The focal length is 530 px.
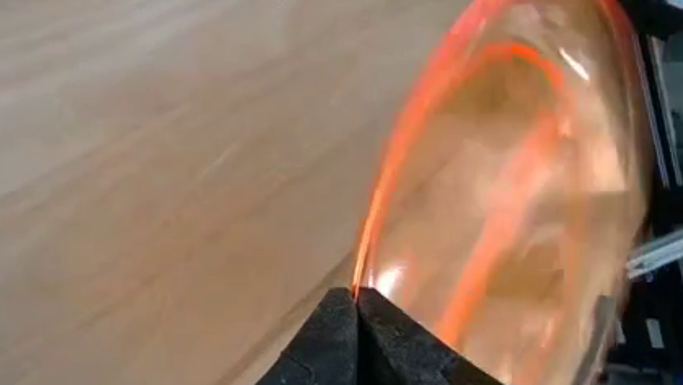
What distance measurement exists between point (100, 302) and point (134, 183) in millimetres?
40

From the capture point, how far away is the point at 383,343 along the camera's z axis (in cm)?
7.9

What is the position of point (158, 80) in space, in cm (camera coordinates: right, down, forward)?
(-6.3, -3.9, 18.2)

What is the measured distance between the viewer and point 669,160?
60.9 cm

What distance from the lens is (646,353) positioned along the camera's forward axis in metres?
0.684

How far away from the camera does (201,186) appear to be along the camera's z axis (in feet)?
0.621

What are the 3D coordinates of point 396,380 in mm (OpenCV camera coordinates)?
(7, 25, 69)

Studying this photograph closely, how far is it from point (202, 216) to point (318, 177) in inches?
2.43

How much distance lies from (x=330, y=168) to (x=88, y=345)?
12.5 cm

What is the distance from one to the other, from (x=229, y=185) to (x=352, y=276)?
77 mm

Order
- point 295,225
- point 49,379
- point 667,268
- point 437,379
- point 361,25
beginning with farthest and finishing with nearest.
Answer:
point 667,268, point 361,25, point 295,225, point 49,379, point 437,379

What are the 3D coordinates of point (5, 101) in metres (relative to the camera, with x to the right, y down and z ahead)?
(-0.096, -0.026, 0.145)

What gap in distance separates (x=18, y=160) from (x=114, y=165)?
0.028 m

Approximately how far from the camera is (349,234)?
244 mm

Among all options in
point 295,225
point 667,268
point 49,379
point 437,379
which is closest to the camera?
point 437,379

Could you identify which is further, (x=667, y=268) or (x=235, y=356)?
(x=667, y=268)

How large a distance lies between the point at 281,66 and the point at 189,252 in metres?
0.089

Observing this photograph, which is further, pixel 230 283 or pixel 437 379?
pixel 230 283

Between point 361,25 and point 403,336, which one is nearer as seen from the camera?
point 403,336

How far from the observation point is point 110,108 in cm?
16.7

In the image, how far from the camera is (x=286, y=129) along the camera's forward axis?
222mm

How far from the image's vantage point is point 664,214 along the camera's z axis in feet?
1.978

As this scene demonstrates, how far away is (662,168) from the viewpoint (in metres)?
0.600
